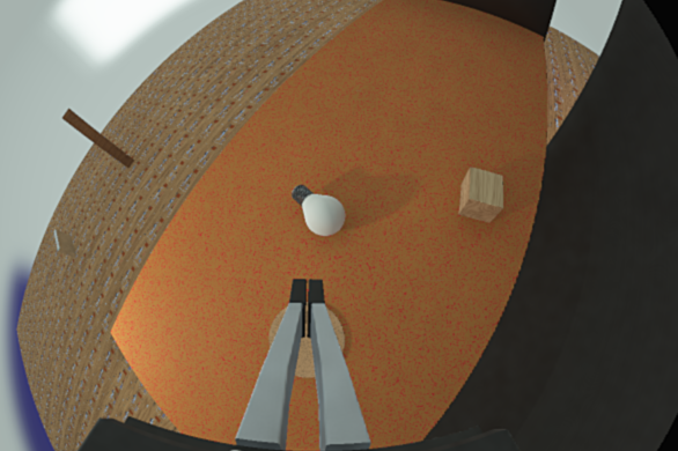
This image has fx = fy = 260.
depth at point (429, 339) (cm) ... 27.6
end effector approach offset of the bulb (cm) ... 16.1
horizontal and vertical fingertip correction for the bulb (cm) ... right: 1.4, up: 2.9
the cube horizontal offset from tool tip (cm) ... right: 21.8
distance from fingertips to point (408, 281) (cm) ... 19.3
lateral gap from the jaws to point (429, 339) (cm) ... right: 15.2
claw tip to point (366, 148) distance (cm) ... 30.2
